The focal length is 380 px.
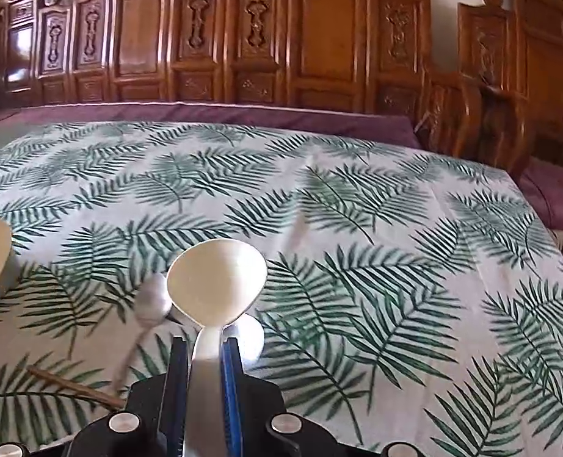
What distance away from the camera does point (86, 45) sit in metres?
1.305

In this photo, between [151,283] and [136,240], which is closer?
[151,283]

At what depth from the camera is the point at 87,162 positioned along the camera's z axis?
0.525 metres

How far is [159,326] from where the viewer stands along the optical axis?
0.262 meters

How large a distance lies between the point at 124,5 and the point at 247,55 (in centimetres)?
57.3

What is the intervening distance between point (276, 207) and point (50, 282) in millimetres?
251

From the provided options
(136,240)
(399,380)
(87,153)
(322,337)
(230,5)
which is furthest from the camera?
(230,5)

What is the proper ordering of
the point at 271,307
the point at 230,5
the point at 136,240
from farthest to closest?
1. the point at 230,5
2. the point at 136,240
3. the point at 271,307

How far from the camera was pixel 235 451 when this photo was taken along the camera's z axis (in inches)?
2.75

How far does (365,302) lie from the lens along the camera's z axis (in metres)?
0.302

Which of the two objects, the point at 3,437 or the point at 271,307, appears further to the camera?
the point at 271,307

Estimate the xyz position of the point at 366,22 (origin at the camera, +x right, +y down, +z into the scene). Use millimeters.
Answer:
(313, -686, 1109)

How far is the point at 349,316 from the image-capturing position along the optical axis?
0.286 metres

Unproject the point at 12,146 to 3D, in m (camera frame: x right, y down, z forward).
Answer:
(-0.535, -0.182, 0.611)

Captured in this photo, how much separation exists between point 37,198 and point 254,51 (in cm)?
100.6

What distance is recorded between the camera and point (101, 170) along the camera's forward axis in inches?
19.58

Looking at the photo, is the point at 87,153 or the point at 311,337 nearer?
the point at 311,337

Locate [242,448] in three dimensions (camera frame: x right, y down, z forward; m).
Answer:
(-0.007, 0.047, 0.070)

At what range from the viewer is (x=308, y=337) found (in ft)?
0.874

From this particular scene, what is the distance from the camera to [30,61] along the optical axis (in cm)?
136.8

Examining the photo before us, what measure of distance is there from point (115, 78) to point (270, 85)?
2.094ft

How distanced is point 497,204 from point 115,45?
1.437 m

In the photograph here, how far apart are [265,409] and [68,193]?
0.452 m
